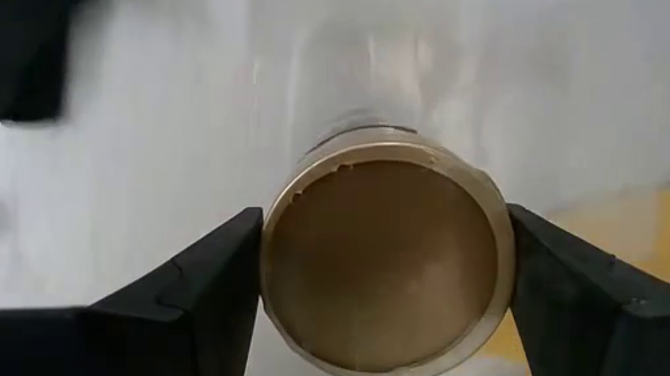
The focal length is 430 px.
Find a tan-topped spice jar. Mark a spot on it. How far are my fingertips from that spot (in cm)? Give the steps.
Where the fingertips would meet: pixel (379, 229), depth: about 11.0 cm
Tan-topped spice jar: pixel (383, 263), depth: about 9.4 cm
Ahead = object depth - fingertip depth = 9.4 - 11.0 = -1.6 cm
Right of the fingertips: about -0.1 cm
Down from the fingertips: about 0.5 cm
Distance = sqrt(ahead^2 + right^2 + down^2) = sqrt((-1.6)^2 + (-0.1)^2 + 0.5^2) = 1.7 cm
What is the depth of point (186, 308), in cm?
6.0
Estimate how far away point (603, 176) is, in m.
0.28
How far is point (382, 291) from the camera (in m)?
0.10
